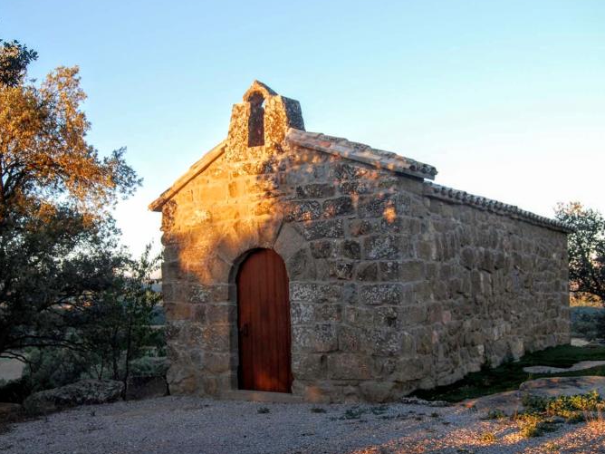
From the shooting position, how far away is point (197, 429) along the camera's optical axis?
7395 mm

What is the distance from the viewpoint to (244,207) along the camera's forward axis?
966 cm

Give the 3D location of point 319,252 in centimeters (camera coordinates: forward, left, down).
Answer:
(886, -24, 36)

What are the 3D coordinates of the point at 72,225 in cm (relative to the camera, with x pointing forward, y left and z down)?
(1152, 426, -3)

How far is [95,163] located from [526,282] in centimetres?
912

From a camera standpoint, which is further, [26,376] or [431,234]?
[26,376]

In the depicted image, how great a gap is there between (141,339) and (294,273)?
13.2 feet

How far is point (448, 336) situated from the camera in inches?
368

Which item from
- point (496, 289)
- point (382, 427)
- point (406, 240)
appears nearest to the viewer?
point (382, 427)

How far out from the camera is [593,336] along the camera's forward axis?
2291cm

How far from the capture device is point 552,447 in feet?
17.0

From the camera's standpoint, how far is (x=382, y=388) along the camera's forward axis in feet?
27.0

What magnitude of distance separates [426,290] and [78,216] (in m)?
6.84

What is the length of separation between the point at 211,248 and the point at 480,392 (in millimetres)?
4575

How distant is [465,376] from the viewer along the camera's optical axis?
9684 millimetres

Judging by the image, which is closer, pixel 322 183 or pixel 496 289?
pixel 322 183

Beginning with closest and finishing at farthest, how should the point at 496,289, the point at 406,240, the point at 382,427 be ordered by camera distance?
the point at 382,427 → the point at 406,240 → the point at 496,289

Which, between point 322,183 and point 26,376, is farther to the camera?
point 26,376

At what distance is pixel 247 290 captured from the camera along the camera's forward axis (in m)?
9.70

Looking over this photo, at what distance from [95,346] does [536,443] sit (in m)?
8.56

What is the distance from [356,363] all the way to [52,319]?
5541 millimetres

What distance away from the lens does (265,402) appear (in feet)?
29.7

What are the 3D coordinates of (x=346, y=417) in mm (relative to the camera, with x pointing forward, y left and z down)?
(7476, -527, 2283)
